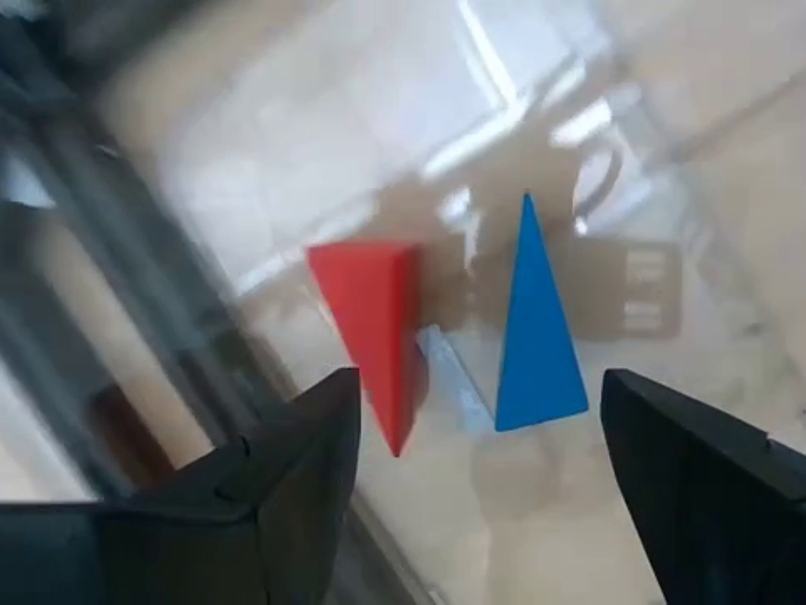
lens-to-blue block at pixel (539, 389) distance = 14.5 cm
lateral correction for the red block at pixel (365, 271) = left
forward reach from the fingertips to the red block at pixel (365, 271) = 4.1 cm
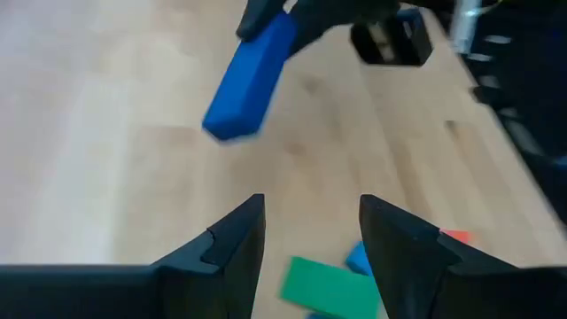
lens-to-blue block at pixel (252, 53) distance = 13.3 cm
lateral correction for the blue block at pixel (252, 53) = left
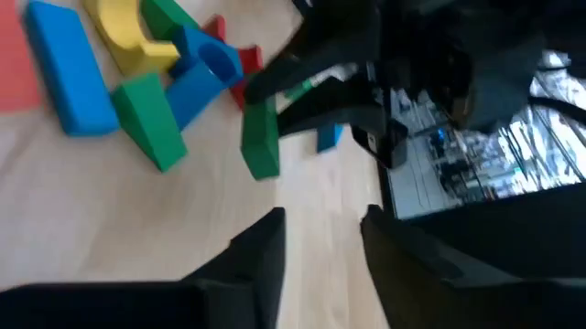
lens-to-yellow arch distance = 19.3 cm
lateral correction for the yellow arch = left
